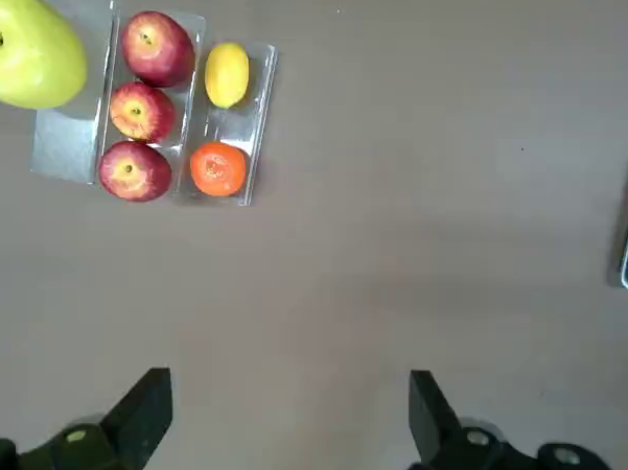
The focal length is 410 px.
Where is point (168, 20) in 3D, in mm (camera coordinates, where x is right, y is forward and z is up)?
(-165, 464, 244)

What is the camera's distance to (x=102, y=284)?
0.658 m

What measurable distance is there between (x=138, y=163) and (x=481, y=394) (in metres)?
0.623

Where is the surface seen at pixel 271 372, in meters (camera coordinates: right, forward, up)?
(-0.071, 0.668, -0.229)

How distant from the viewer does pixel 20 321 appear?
67.3 cm

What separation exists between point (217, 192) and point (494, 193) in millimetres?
410

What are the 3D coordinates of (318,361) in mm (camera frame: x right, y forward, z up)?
(7, 662, -209)

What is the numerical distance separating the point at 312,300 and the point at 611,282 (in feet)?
1.539

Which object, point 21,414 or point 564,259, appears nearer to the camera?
point 564,259

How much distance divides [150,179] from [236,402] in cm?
40.4

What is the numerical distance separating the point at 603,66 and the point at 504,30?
0.152 metres

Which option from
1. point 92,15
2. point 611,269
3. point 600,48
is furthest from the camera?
point 611,269

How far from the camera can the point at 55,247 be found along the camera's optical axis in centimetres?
65.3

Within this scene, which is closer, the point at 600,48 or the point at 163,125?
the point at 163,125

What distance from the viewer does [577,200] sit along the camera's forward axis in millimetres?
612

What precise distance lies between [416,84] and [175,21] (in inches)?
13.25

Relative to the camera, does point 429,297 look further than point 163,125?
Yes

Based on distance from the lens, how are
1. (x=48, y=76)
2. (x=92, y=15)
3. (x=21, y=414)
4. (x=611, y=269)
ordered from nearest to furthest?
(x=48, y=76) < (x=92, y=15) < (x=611, y=269) < (x=21, y=414)

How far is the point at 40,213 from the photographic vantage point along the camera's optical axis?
2.119 ft

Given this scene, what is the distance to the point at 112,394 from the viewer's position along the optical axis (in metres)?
0.684

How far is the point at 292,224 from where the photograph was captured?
2.075 ft

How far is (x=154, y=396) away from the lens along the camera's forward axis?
0.125 metres

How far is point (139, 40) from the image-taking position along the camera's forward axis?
1.484ft
